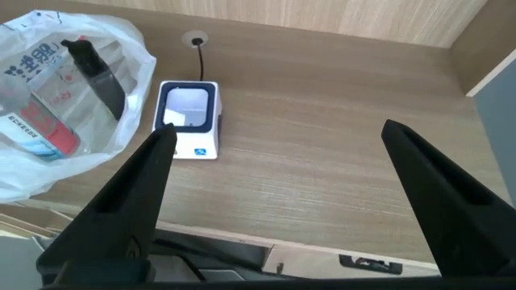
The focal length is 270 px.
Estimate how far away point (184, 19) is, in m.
0.62
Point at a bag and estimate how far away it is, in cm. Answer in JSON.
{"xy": [36, 60], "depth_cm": 46.5}
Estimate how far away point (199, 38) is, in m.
0.59
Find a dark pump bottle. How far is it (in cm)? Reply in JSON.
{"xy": [105, 84], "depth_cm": 39.5}
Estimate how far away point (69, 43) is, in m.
0.36
